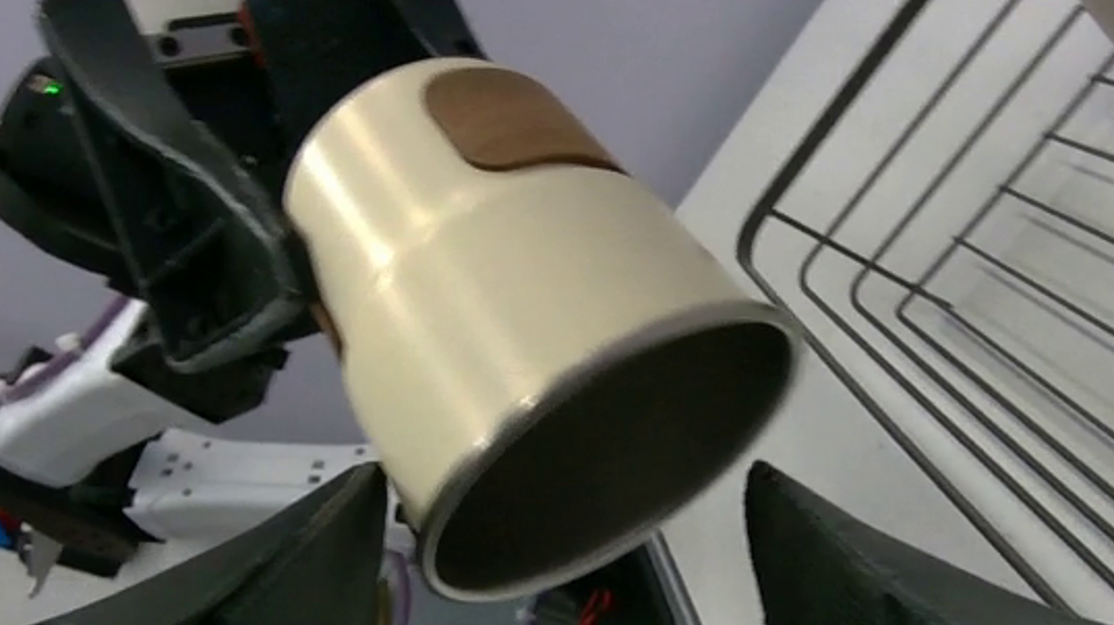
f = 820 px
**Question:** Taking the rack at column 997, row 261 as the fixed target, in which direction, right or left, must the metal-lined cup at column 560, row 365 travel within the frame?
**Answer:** Right

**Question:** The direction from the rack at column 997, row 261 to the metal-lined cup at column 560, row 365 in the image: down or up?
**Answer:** Down

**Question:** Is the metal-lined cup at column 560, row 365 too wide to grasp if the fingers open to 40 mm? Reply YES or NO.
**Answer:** YES

